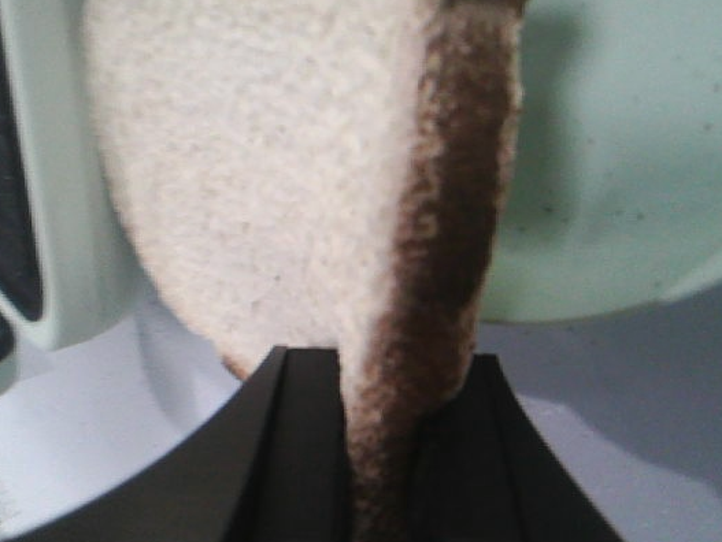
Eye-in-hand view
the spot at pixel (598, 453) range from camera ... 14.5 cm
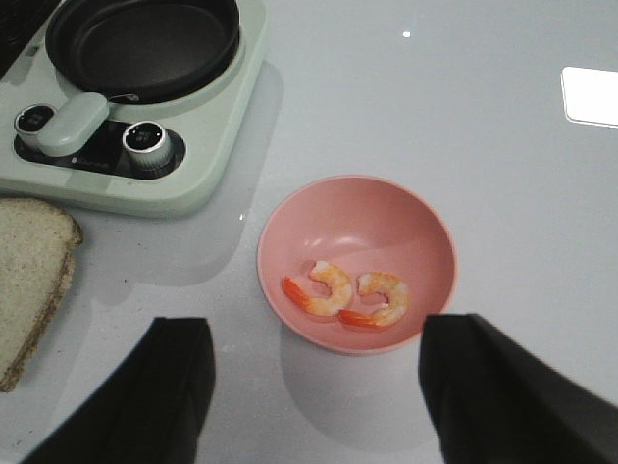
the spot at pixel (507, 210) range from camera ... 41.5 cm
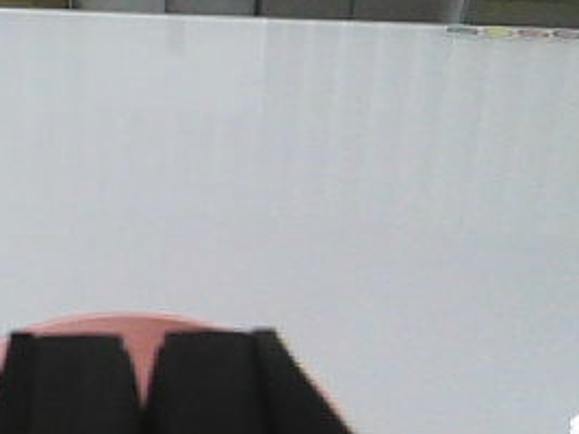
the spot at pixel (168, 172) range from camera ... 63.3 cm
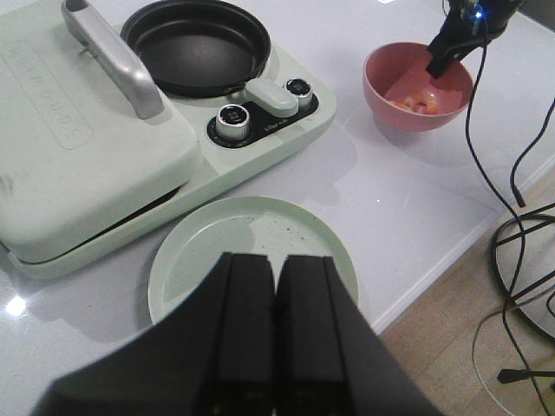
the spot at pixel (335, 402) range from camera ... 7.0 cm
